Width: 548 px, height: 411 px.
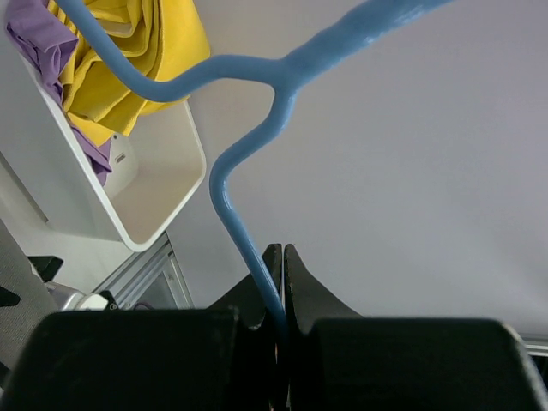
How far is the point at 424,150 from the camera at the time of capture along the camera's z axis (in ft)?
1.88

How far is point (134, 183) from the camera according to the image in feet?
2.21

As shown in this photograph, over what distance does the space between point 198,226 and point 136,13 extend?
1.576ft

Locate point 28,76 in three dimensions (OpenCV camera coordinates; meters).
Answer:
(-0.254, -0.133, 0.347)

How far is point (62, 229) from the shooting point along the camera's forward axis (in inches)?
20.59

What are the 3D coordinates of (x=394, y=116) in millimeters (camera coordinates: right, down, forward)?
(203, -151, 561)

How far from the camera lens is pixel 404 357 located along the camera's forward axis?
31mm

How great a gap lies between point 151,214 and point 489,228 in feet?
1.99

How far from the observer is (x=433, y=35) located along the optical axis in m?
0.49

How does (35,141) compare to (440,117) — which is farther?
(440,117)

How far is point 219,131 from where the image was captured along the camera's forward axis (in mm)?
658

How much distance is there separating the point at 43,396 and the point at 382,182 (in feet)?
2.08

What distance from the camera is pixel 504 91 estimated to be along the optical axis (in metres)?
0.50

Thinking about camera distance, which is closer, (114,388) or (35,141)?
(114,388)

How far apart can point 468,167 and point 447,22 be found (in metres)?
0.23

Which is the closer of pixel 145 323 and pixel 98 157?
pixel 145 323

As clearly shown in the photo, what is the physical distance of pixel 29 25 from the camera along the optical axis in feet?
1.02
